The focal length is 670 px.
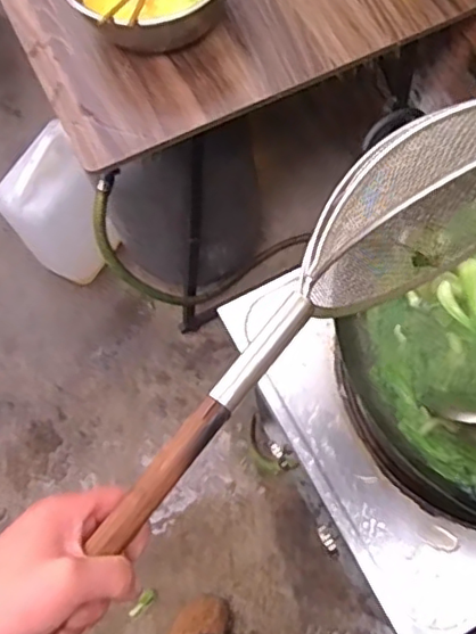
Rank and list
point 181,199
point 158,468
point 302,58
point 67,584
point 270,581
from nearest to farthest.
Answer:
1. point 67,584
2. point 158,468
3. point 302,58
4. point 181,199
5. point 270,581

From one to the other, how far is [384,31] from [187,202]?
44.6 cm

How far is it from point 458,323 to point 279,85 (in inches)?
16.39

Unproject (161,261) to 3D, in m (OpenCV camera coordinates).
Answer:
(-0.144, -0.109, 1.323)

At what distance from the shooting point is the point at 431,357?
66.3 centimetres

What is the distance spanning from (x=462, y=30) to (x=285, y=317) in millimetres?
774

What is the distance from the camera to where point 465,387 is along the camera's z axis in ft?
2.111

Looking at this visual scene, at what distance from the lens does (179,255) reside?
1284 mm

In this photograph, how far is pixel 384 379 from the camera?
25.89 inches

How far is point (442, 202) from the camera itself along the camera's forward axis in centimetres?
59.1

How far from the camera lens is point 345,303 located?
1.895 feet

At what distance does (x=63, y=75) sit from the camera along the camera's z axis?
0.936 m

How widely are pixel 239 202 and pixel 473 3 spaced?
0.567 metres

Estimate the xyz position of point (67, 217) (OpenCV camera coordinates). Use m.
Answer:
(-0.346, -0.206, 1.435)

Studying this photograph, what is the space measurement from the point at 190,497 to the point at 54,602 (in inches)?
44.24

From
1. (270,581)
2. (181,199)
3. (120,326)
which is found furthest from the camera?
(120,326)

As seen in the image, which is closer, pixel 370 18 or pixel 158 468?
pixel 158 468

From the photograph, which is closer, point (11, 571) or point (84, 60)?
point (11, 571)

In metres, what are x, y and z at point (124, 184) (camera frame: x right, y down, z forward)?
(-0.200, -0.239, 1.237)

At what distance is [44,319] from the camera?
158.4 centimetres

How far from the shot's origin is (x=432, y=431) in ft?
1.995

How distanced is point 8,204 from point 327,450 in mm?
916
